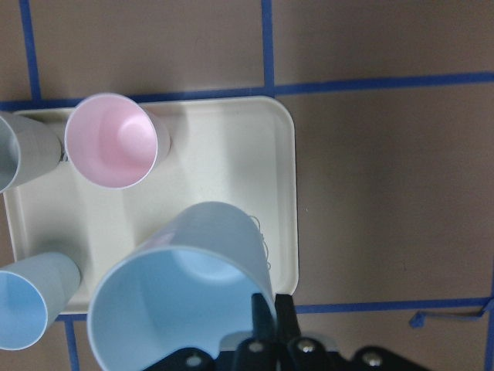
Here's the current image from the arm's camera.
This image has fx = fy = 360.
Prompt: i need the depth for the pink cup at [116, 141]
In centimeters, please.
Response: 36.6 cm

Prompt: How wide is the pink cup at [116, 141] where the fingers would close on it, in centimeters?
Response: 9.8 cm

